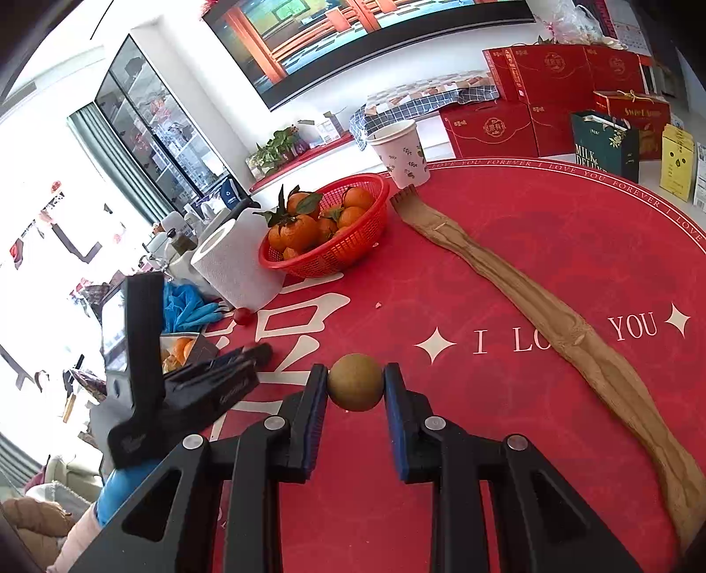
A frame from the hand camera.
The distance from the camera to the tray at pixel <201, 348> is 29 cm.
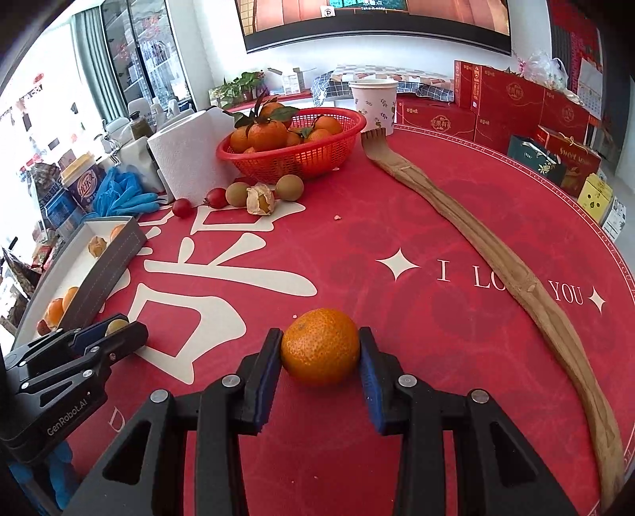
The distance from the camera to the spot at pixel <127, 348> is 12 cm.
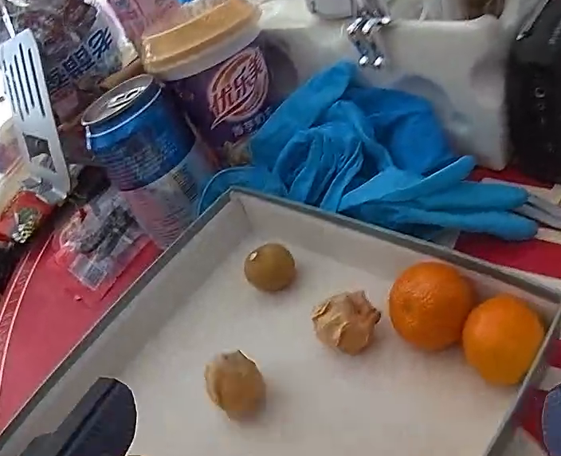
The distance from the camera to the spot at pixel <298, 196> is 29 cm.
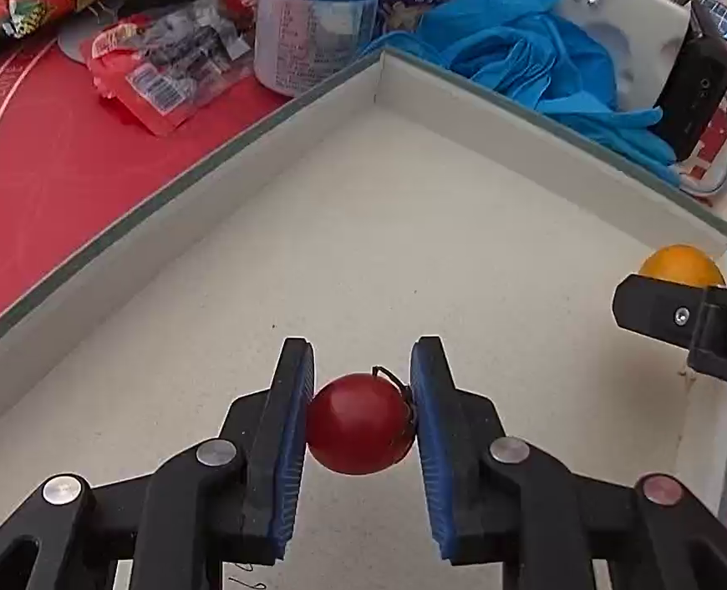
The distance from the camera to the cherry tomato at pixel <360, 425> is 11 cm.
